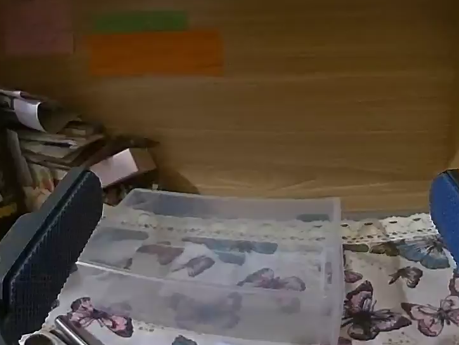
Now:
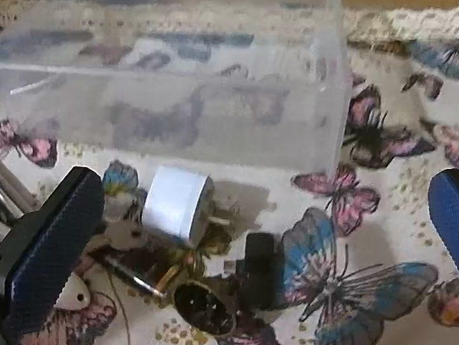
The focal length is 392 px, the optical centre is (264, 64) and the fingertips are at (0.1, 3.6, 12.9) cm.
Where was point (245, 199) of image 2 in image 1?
out of view
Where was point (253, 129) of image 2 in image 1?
[278, 316]
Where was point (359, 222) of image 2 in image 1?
out of view
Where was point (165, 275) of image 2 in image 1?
out of view
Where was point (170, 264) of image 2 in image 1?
out of view
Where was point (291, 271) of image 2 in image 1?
out of view
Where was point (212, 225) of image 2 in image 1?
out of view
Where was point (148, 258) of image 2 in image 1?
out of view
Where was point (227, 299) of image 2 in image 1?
out of view
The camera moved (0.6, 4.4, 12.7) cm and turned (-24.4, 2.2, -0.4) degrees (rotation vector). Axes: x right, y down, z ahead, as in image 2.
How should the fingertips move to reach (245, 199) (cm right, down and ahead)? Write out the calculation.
Match in image 1: out of view, so can't triangulate
Depth ≈ 22.6 cm
Right of the camera ≈ -1.1 cm
Down from the camera ≈ 8.1 cm
From the fingertips = (right, down, depth) - fingertips = (-1.1, 8.1, 22.6) - (0.1, 3.6, 12.9) = (-1.2, 4.5, 9.7) cm
Between the fingers? no
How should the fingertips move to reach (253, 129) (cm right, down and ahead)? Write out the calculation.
Match in image 1: (278, 316)
Lens distortion: too large to triangulate
Depth ≈ 22.5 cm
Right of the camera = (x - centre x) · depth / focal length = (253 - 264) · 22.5 / 392 = -0.6 cm
Down from the camera = (y - centre y) · depth / focal length = (129 - 64) · 22.5 / 392 = 3.7 cm
From the fingertips = (right, down, depth) - fingertips = (-0.6, 3.7, 22.5) - (0.1, 3.6, 12.9) = (-0.7, 0.1, 9.6) cm
Between the fingers? no
